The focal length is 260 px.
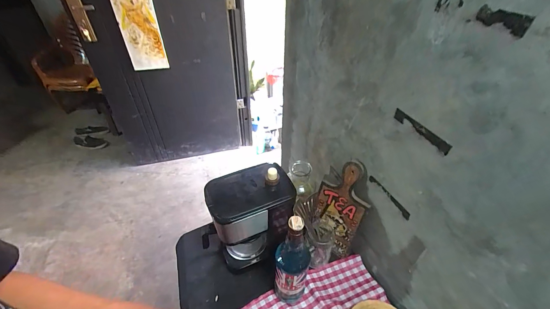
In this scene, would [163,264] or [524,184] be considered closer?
[524,184]

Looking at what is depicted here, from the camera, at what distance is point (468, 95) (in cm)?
36.7

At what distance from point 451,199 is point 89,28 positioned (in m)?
1.674

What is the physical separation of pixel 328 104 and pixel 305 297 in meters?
0.519

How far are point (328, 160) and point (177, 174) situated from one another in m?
1.560

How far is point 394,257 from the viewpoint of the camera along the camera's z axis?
626 millimetres

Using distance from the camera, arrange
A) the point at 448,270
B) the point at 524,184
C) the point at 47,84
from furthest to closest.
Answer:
the point at 47,84 → the point at 448,270 → the point at 524,184

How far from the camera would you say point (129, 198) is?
5.939 feet

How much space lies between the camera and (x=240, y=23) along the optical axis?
6.605ft

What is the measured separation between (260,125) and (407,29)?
2318 mm

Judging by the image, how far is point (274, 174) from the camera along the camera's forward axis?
23.37 inches

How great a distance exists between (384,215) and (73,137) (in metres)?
2.756

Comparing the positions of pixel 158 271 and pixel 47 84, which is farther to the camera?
pixel 47 84

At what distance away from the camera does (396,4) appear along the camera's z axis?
0.439 meters

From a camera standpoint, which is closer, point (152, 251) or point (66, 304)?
point (66, 304)

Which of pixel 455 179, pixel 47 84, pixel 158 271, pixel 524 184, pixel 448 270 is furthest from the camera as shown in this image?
pixel 47 84

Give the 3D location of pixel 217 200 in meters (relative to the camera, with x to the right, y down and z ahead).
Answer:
(-0.128, 0.104, 0.575)

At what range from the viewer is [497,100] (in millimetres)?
335

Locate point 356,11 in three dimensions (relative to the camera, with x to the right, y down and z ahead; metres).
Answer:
(0.176, -0.310, 0.552)

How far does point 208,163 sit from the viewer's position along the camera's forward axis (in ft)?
7.482

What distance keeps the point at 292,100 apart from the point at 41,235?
5.810 ft

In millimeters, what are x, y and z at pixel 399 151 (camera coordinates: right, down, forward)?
(248, -7, 508)

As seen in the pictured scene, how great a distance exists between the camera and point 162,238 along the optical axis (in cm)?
160.8
